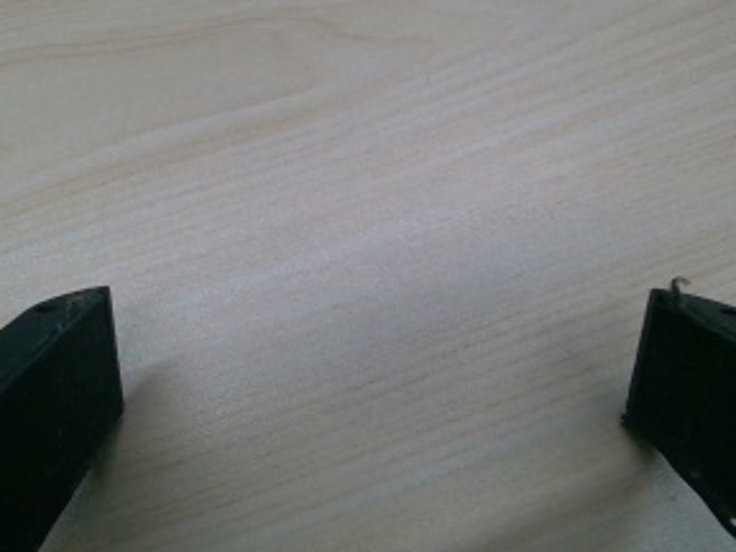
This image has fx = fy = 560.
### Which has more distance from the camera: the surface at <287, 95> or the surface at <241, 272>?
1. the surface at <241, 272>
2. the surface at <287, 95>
2

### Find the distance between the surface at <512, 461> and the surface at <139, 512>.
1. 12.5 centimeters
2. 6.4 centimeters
2

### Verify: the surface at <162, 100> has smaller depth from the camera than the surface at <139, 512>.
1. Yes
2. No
2

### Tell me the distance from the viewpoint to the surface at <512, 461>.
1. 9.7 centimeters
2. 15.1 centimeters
1

